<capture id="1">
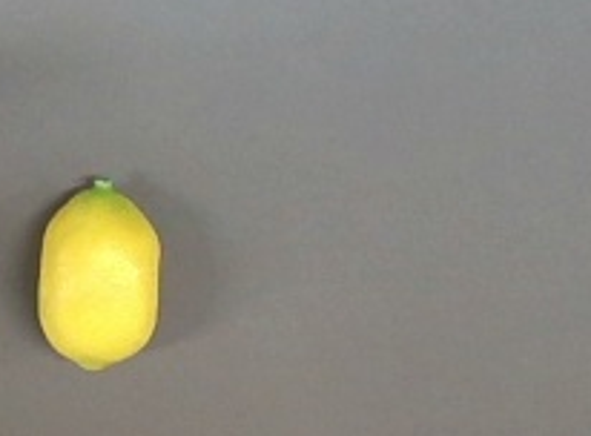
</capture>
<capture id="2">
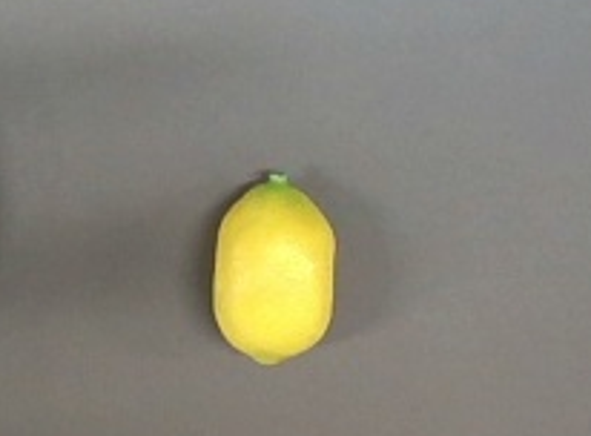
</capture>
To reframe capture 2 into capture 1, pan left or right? right
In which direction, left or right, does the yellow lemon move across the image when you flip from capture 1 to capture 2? right
